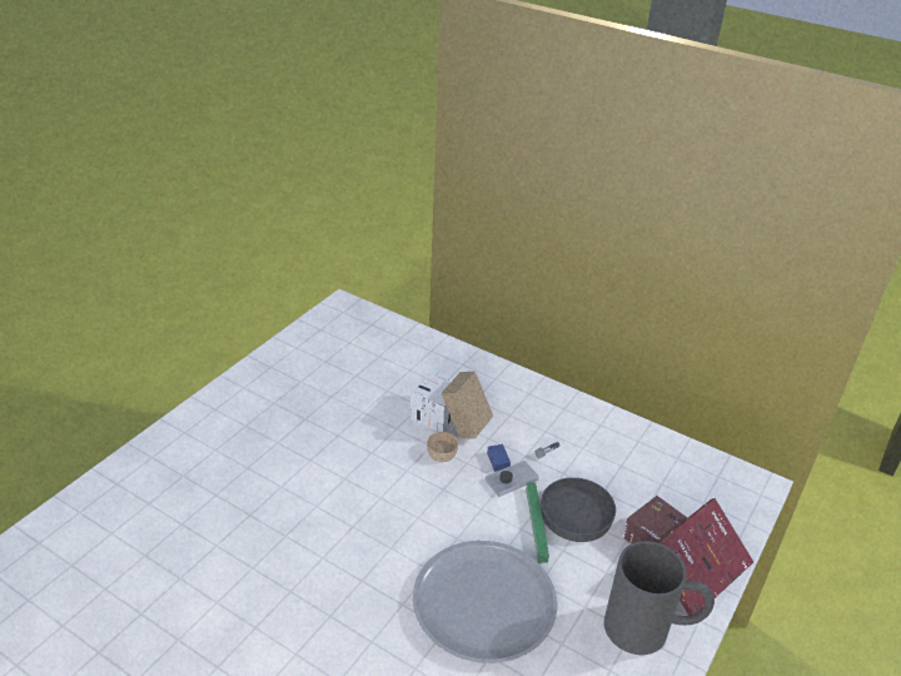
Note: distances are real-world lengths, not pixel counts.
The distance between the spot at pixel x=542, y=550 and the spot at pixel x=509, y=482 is 11 centimeters.
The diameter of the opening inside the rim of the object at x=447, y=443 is 4 centimeters.
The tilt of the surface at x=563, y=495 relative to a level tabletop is 1 degree.
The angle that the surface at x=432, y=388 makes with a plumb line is 90 degrees.
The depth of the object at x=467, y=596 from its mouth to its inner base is 1 centimeter.
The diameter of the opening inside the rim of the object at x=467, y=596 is 15 centimeters.
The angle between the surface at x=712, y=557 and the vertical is 53 degrees.
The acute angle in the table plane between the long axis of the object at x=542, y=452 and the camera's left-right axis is 34 degrees.
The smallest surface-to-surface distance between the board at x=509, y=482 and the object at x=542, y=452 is 2 centimeters.
